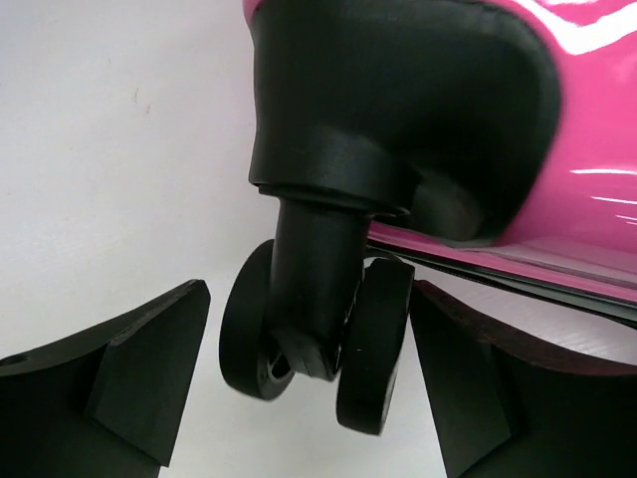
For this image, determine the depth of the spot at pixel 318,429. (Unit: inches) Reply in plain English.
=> About 12.0 inches from the camera.
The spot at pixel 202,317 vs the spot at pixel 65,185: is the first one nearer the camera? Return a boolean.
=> true
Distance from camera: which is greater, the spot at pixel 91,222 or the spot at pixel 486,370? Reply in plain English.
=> I think the spot at pixel 91,222.
